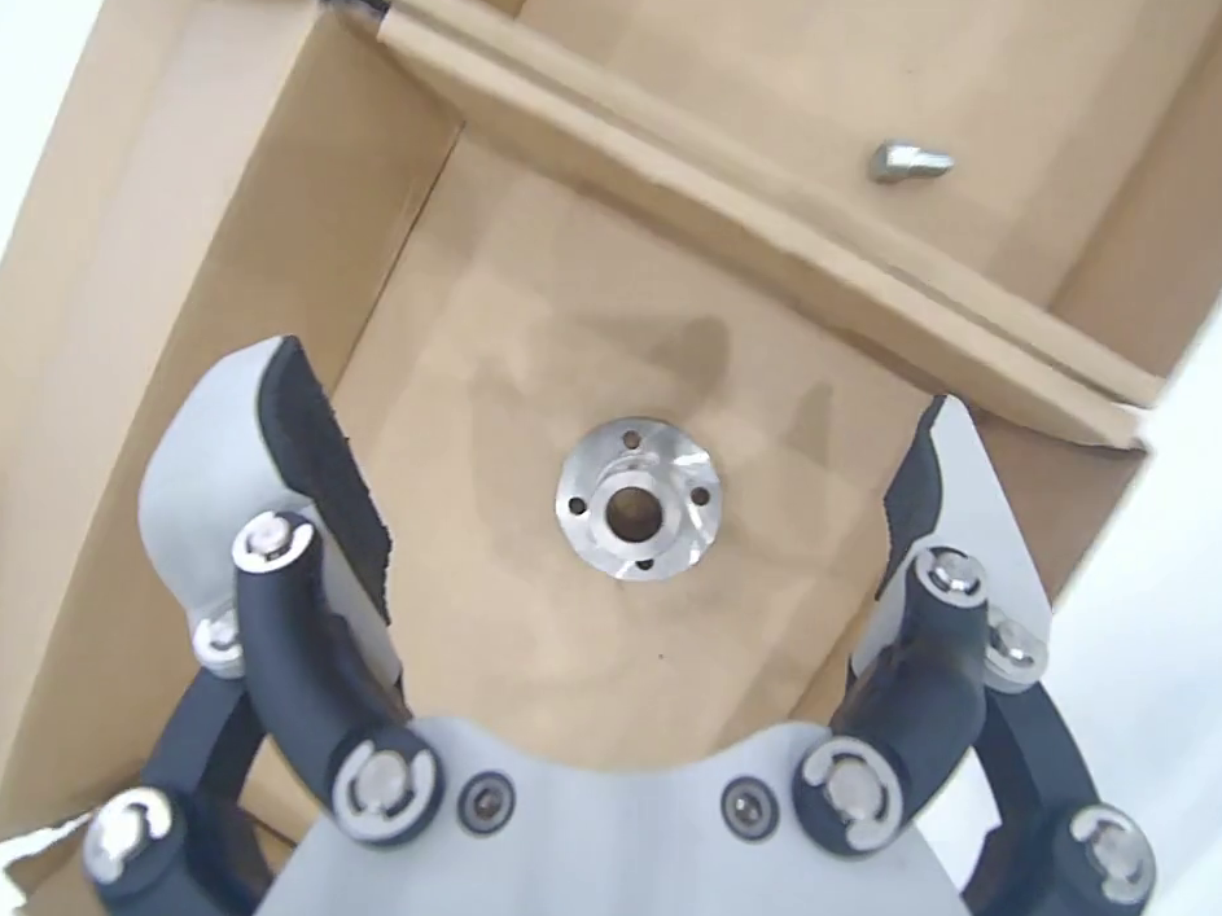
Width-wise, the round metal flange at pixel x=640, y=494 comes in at 5.7 cm.
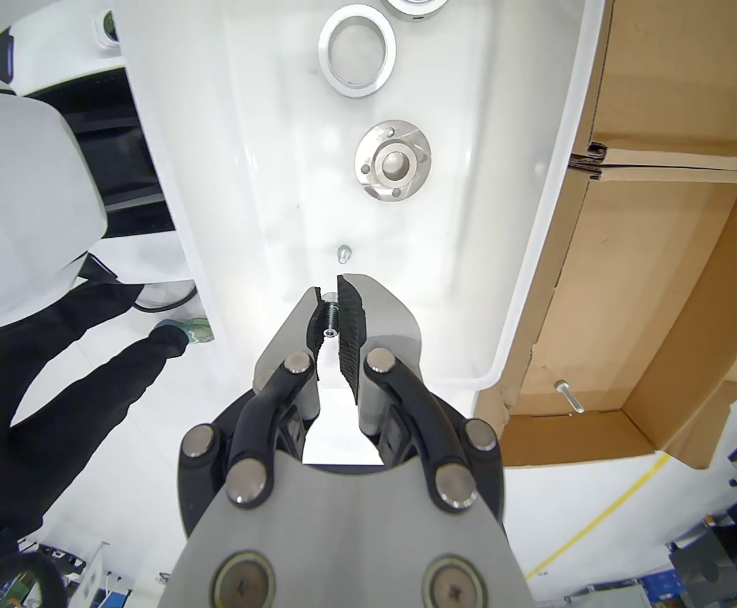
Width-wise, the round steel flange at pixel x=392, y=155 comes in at 5.5 cm.
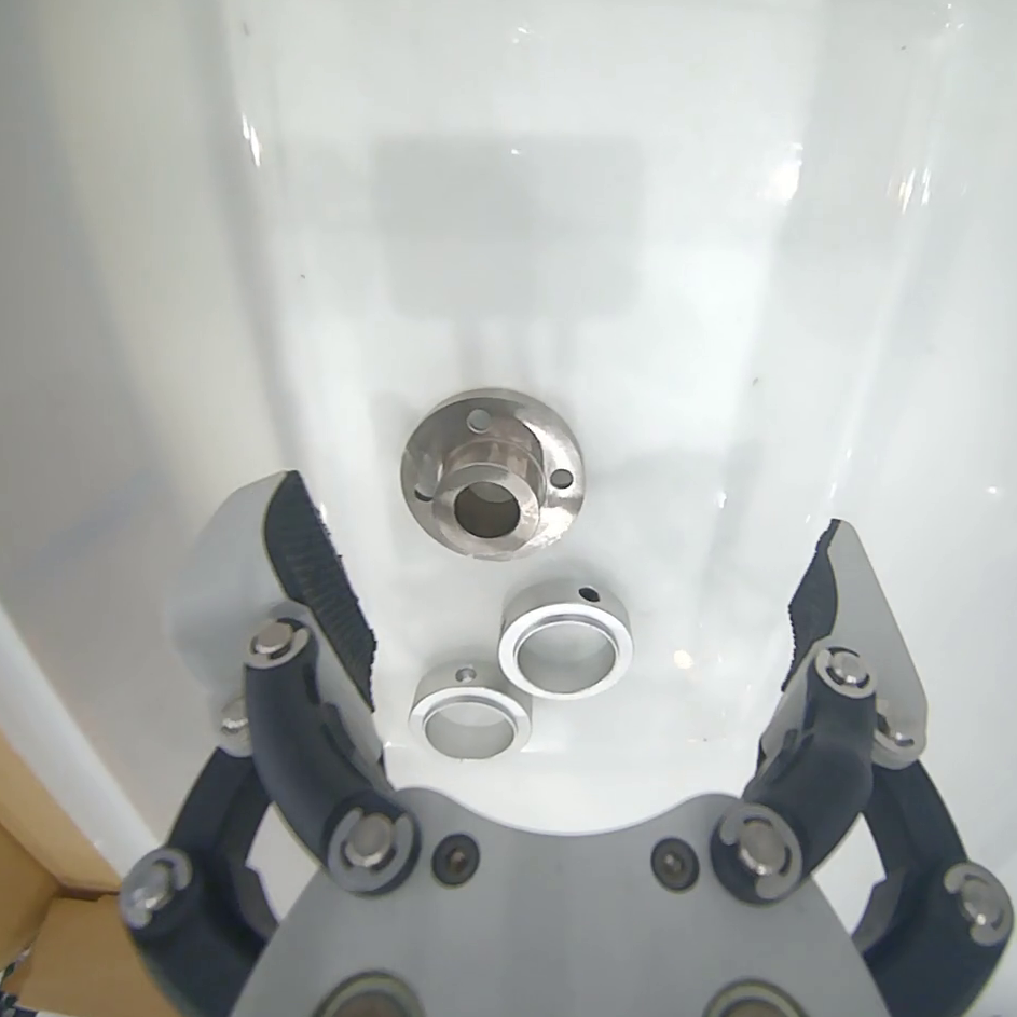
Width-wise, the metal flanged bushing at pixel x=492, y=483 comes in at 5.5 cm.
